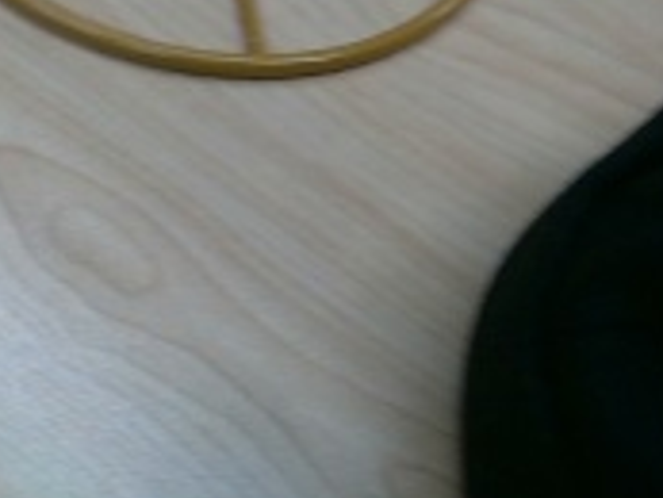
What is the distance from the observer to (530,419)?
0.457ft

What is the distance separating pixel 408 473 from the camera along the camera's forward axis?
0.493ft

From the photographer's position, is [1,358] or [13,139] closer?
[1,358]

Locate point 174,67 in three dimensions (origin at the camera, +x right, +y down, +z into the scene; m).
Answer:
(-0.035, -0.040, 0.181)

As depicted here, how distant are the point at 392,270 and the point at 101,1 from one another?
91 mm

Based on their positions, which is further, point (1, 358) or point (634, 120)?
point (634, 120)

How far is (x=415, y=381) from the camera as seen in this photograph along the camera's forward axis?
0.16 metres

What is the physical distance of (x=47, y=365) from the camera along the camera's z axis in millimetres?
142

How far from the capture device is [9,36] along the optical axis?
6.92 inches

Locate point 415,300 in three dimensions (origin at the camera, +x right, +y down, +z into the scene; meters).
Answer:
(0.016, 0.010, 0.168)

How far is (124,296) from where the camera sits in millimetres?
152

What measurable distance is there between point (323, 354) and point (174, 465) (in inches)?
1.37

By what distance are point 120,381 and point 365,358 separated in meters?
0.05

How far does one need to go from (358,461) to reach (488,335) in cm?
3.6

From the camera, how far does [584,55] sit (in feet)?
0.71

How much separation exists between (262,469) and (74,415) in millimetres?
33

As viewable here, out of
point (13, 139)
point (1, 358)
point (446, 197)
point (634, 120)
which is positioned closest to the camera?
point (1, 358)

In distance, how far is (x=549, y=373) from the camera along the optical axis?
0.15m

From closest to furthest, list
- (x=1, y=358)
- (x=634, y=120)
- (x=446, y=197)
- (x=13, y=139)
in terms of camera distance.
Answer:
1. (x=1, y=358)
2. (x=13, y=139)
3. (x=446, y=197)
4. (x=634, y=120)

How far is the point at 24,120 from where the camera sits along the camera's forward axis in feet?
0.55

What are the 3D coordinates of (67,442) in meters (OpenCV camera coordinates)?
(-0.044, 0.032, 0.137)

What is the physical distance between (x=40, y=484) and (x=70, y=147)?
68mm

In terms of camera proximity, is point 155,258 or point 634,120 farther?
point 634,120
